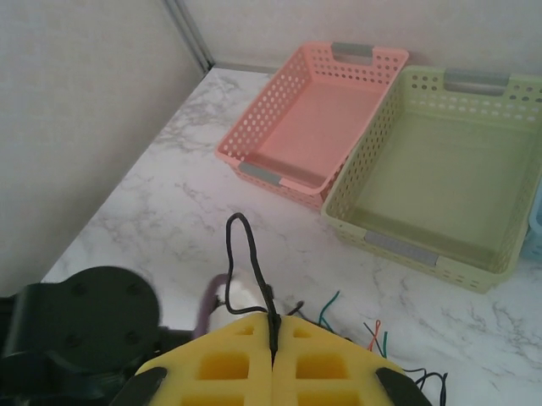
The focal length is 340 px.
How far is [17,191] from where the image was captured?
2.001 feet

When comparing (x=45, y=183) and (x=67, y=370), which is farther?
(x=45, y=183)

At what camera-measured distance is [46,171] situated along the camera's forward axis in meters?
0.64

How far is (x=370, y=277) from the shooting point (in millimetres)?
444

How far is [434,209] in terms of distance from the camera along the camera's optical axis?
461 mm

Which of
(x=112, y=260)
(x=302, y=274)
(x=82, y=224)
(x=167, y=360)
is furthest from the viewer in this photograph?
(x=82, y=224)

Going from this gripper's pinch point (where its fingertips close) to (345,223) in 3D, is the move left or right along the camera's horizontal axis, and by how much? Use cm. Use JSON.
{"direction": "right", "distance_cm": 8.9}

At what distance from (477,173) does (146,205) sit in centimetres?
56.8

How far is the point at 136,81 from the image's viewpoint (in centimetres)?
74.8

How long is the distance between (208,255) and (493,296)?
0.40 m

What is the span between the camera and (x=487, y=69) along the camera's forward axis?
53.5 centimetres

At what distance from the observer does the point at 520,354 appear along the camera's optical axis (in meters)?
0.35

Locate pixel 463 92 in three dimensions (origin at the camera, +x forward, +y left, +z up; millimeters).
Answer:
(490, -285, 167)

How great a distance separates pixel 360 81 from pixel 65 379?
607 mm

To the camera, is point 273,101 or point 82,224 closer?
point 273,101

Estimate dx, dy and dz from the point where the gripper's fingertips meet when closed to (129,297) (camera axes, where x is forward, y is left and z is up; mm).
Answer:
(94, 80, -16)

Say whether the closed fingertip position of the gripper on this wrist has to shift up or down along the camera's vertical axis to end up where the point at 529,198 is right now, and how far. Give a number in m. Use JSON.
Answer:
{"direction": "up", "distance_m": 0.043}

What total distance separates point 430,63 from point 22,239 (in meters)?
0.82

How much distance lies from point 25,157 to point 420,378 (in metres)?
0.72

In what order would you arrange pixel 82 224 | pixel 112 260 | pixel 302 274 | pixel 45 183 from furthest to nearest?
pixel 82 224 → pixel 45 183 → pixel 112 260 → pixel 302 274

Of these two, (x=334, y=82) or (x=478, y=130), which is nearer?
(x=478, y=130)

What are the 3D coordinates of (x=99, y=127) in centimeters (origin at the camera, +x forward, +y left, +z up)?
(70.7, 36.5, 16.7)

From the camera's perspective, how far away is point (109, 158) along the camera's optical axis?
0.74m

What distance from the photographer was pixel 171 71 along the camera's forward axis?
81.7cm

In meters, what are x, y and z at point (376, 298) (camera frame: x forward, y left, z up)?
(0.428, -0.135, -0.119)

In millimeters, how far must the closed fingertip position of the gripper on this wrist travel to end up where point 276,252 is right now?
416

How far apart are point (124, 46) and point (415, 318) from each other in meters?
0.74
